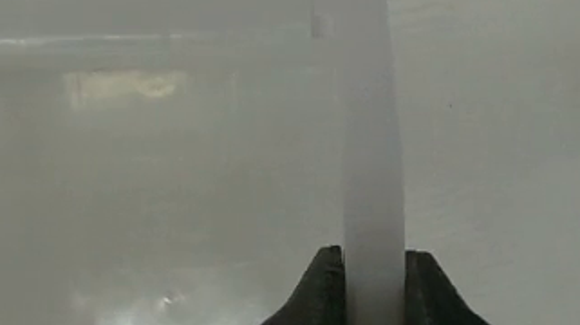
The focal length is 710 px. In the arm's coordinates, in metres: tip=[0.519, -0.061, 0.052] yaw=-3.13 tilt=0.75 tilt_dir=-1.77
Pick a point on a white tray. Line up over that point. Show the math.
White tray: at (369, 83)
Spot straight below the gripper: (344, 199)
Error right in the image ~ 0.007 m
Error up in the image ~ 0.033 m
Image right, in the arm's axes = (cos(yaw), sin(yaw)) = (cos(-3.13), sin(-3.13)) = (-1.000, -0.012)
Image up, in the arm's axes = (-sin(yaw), cos(yaw)) = (0.012, -1.000)
Move = error right * image right + error up * image up = 0.007 * (-1.000, -0.012) + 0.033 * (0.012, -1.000) = (-0.007, -0.033) m
Goal = tip + move = (0.519, -0.061) + (-0.007, -0.033) = (0.512, -0.094) m
Distance to move = sqrt((-0.007)**2 + (-0.033)**2) = 0.034 m
Lined up before moving (within 0.02 m)? 0.034 >= 0.02, so no
